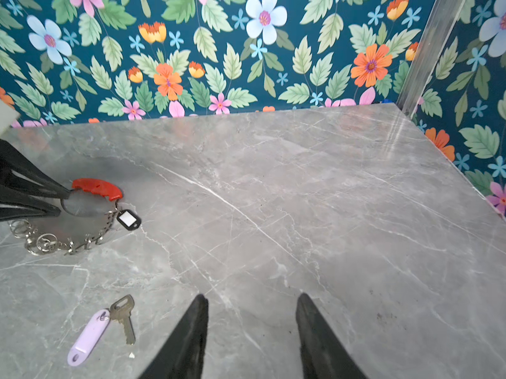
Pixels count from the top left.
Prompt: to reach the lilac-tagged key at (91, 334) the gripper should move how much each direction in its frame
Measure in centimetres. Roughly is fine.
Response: 17 centimeters to the left, then 15 centimeters down, then 7 centimeters forward

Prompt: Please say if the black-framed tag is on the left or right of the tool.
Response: left

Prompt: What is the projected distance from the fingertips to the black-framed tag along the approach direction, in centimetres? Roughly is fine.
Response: about 21 centimeters

